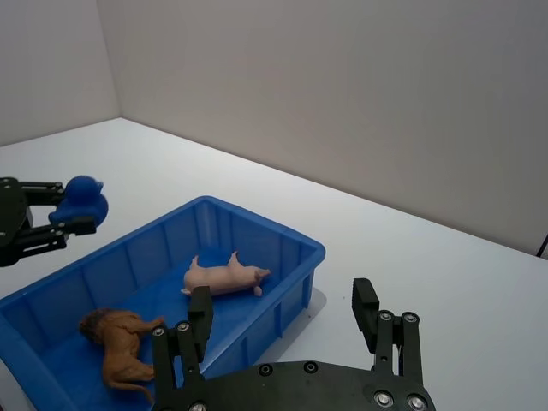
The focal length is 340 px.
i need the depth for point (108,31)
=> Looks like 79.7 cm.
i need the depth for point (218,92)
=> Looks like 66.0 cm.
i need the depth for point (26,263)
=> Looks like 42.4 cm.
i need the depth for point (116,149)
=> Looks like 72.6 cm.
